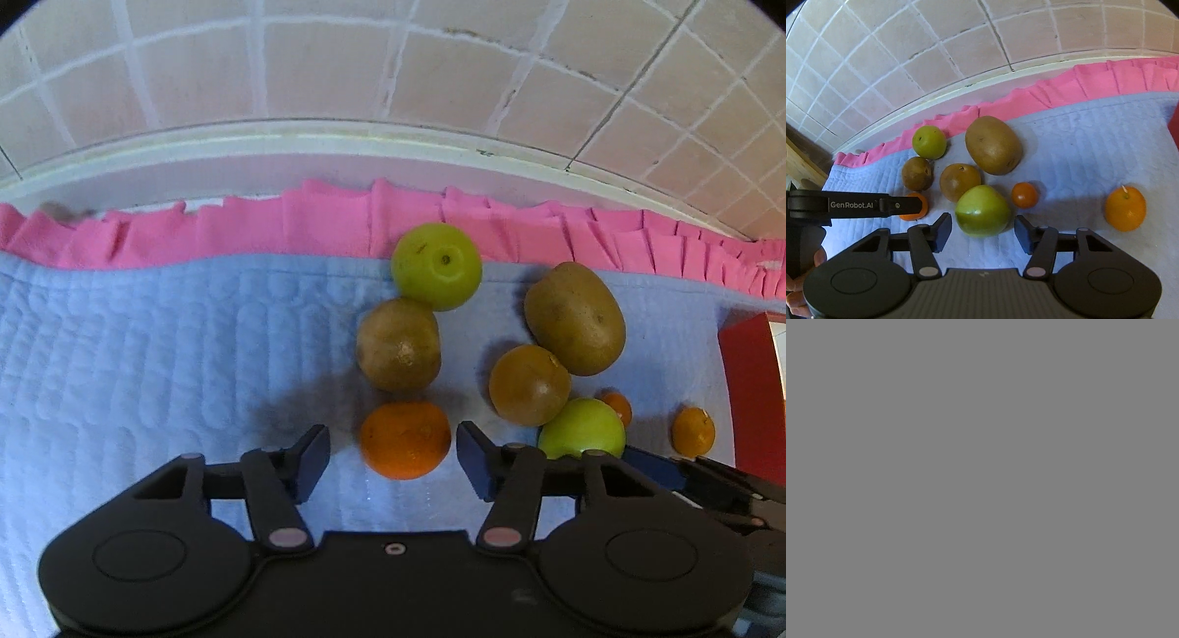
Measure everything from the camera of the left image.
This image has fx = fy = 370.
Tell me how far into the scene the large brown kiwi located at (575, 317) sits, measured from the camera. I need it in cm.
17.6
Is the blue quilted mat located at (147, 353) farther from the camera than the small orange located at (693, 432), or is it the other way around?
small orange
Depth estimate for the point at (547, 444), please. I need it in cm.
16.9
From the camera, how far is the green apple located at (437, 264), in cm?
16.4
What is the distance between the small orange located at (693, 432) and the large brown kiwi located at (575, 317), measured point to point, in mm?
143
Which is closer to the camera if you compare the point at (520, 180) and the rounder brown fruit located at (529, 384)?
rounder brown fruit located at (529, 384)
